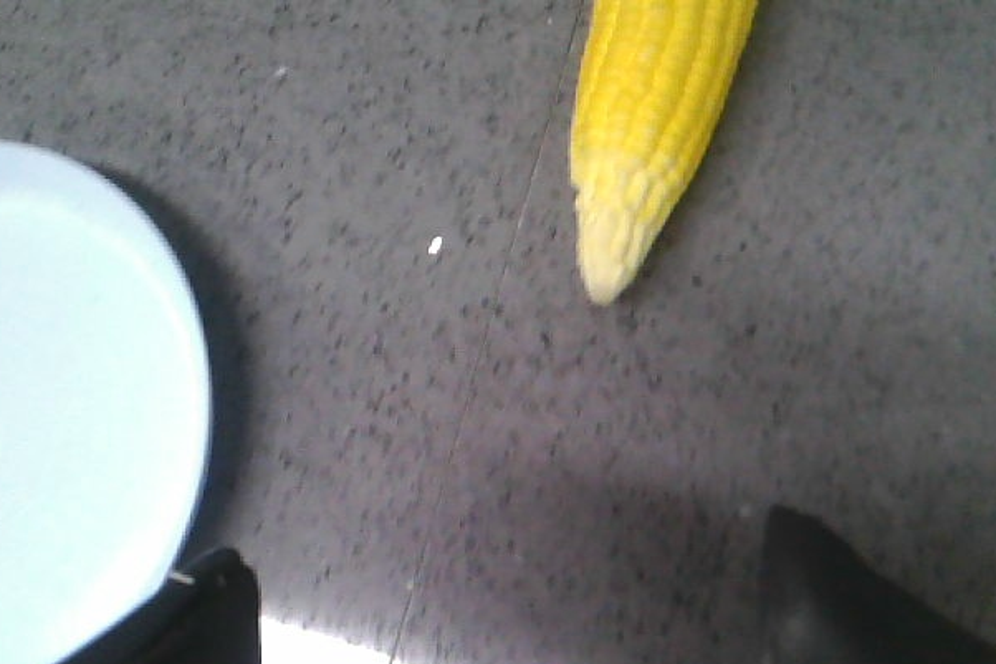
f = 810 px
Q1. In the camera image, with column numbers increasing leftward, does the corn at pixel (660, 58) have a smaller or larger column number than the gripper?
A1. smaller

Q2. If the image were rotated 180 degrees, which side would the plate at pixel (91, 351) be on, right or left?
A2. right

